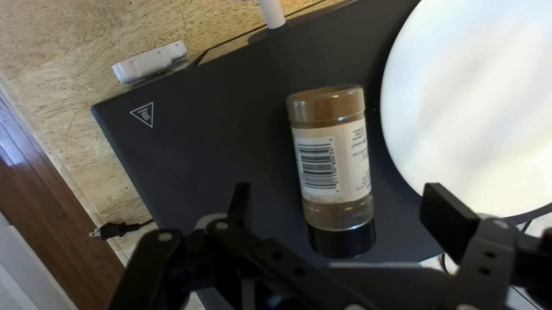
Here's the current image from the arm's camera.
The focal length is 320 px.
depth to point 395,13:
193 millimeters
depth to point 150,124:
207 millimeters
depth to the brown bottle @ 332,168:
176 millimeters
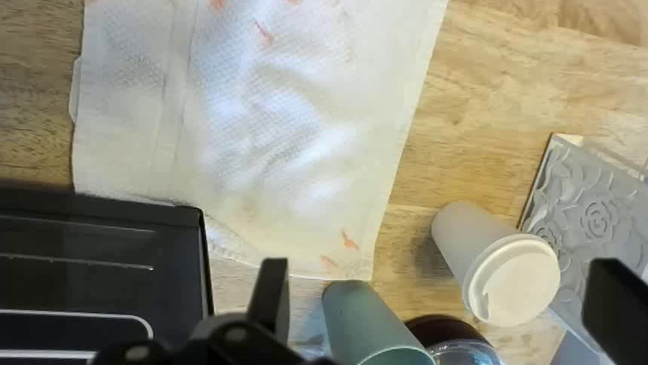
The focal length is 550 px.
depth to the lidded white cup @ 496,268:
455 millimeters
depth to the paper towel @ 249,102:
447 millimeters
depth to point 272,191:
486 millimeters
